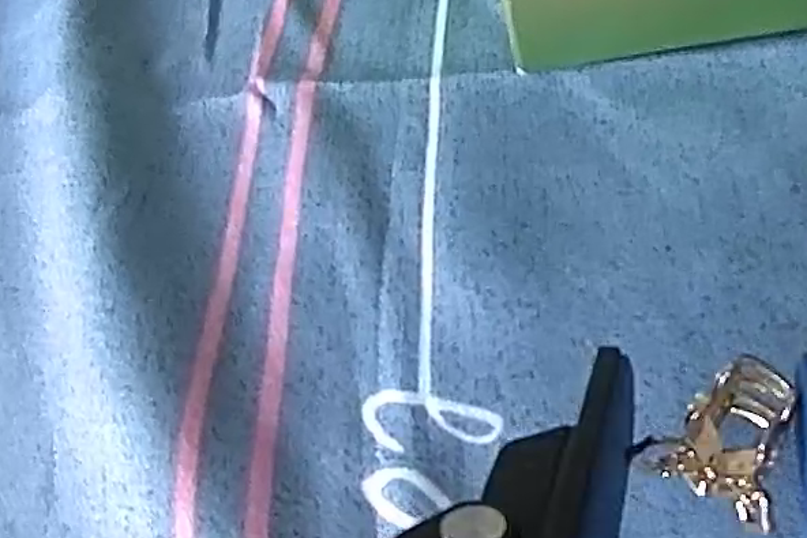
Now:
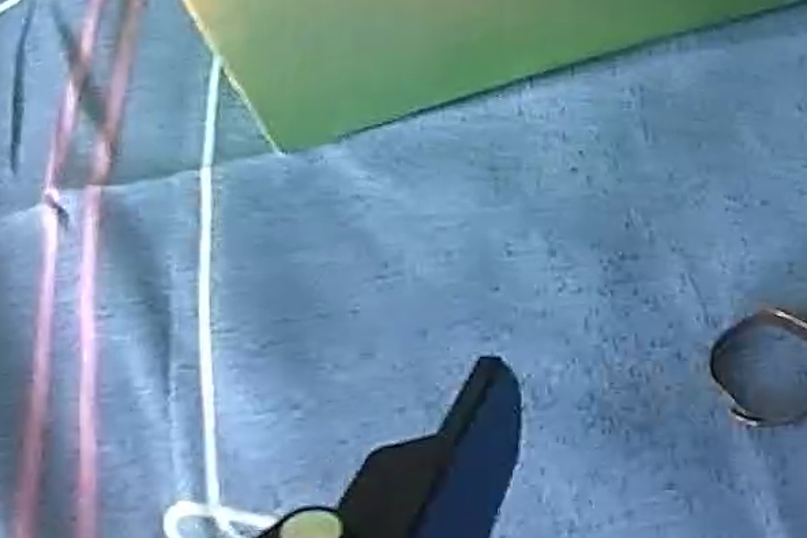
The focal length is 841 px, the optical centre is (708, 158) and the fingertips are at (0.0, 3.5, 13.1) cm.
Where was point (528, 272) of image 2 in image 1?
[772, 205]
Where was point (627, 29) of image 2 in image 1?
out of view
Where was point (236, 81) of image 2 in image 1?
out of view
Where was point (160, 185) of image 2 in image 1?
[383, 89]
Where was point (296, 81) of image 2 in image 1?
out of view
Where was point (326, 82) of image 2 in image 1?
[583, 6]
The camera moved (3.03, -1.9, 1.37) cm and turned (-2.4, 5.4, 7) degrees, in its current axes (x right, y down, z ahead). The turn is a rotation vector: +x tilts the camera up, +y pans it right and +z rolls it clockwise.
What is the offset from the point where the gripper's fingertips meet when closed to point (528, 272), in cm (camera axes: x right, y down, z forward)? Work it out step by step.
In image 1: (772, 205)
Lens distortion: small
With the camera's turn undone = (772, 205) rotated by (2.4, -5.4, -7) degrees = (696, 166)
Shift in x = 696 - 528 = 168 px
Pixels from centre = 696 - 708 = -12 px
Depth = (focal length × move right - pixels from centre × move ahead) / shift = (841 × 3.03 - (-12) × 1.37) / 168 = (2548.23 - (-16.44)) / 168 = 2564.67 / 168 = 15.3 cm
Right of the camera = (x - centre x) × depth / focal length = (528 - 708) × 15.3 / 841 = -3.3 cm
Down from the camera = (y - centre y) × depth / focal length = (272 - 158) × 15.3 / 841 = 2.1 cm
From the fingertips = (right, down, depth) - fingertips = (-3.3, 2.1, 15.3) - (0.0, 3.5, 13.1) = (-3.3, -1.4, 2.2) cm
If I closed now, would that point be between the fingertips? no
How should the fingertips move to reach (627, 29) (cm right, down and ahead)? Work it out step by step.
In image 1: out of view, so can't triangulate
Depth ≈ 17.2 cm
Right of the camera = (x - centre x) × depth / focal length = (627 - 708) × 17.2 / 841 = -1.7 cm
Down from the camera = (y - centre y) × depth / focal length = (29 - 158) × 17.2 / 841 = -2.6 cm
From the fingertips = (right, down, depth) - fingertips = (-1.7, -2.6, 17.2) - (0.0, 3.5, 13.1) = (-1.7, -6.1, 4.1) cm
If I closed now, would that point be between the fingertips? no
